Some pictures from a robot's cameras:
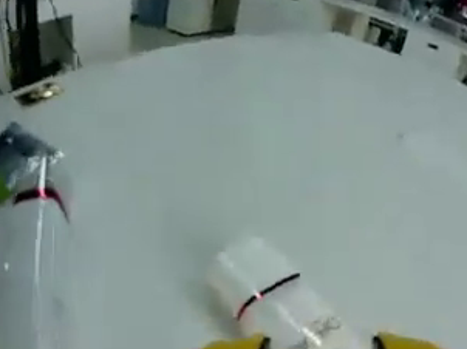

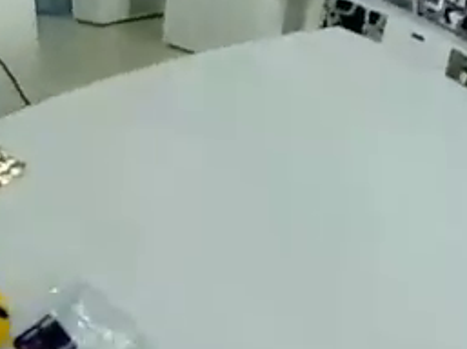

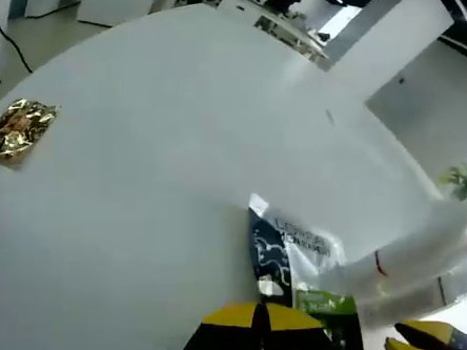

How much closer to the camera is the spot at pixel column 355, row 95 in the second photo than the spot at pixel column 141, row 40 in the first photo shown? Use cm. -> 277.7 centimetres
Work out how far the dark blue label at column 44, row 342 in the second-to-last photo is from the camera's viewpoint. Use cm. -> 12.7 centimetres
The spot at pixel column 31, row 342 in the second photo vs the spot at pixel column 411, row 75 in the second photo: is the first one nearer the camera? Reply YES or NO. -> YES
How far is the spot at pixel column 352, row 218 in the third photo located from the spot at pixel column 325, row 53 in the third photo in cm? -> 286.2 centimetres
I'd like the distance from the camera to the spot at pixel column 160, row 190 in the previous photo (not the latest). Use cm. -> 22.4 centimetres
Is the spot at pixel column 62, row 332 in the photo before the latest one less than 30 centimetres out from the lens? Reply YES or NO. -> YES
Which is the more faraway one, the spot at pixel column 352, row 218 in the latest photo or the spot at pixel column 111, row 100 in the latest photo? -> the spot at pixel column 352, row 218 in the latest photo
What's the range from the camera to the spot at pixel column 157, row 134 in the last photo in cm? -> 17.4 centimetres
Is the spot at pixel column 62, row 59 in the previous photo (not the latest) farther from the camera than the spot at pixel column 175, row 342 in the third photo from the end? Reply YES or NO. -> YES
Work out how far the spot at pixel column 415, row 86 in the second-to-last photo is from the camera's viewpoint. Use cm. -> 58.4 centimetres
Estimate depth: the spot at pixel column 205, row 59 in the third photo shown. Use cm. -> 31.1 centimetres
